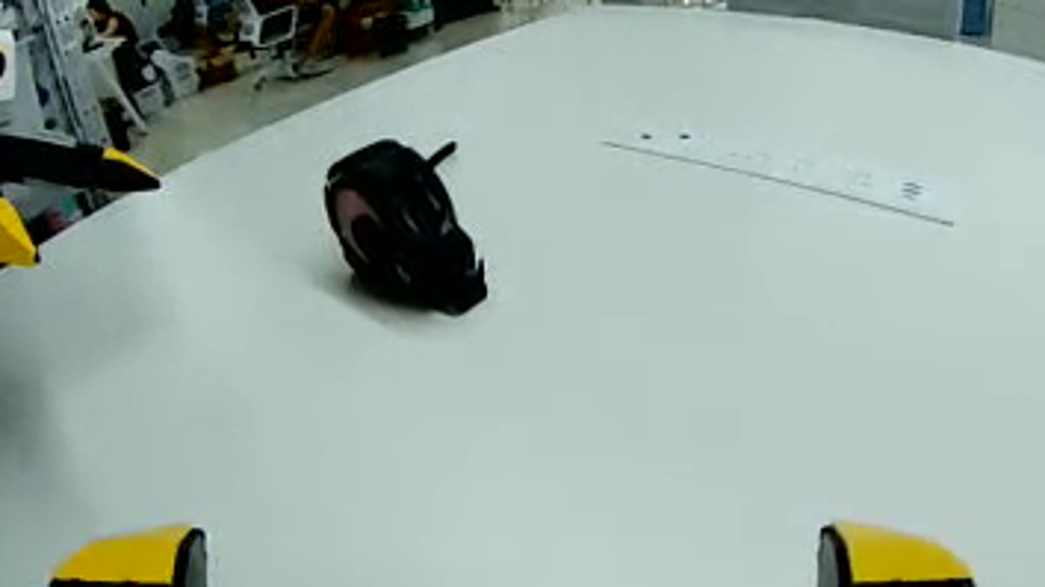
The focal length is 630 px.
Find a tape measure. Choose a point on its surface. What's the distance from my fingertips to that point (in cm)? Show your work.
Where the fingertips would meet: pixel (534, 526), depth ≈ 12.5 cm
Tape measure: pixel (405, 228), depth ≈ 33.4 cm
Forward = object depth - fingertip depth = 33.4 - 12.5 = 20.9 cm
Right of the fingertips ≈ -6.4 cm
Down from the fingertips ≈ -6.9 cm
Straight-line distance = √(forward² + right² + down²) = √(20.9² + (-6.4)² + (-6.9)²) = 22.9 cm
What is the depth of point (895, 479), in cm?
20.5
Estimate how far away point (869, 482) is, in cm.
20.8
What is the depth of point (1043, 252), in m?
0.303
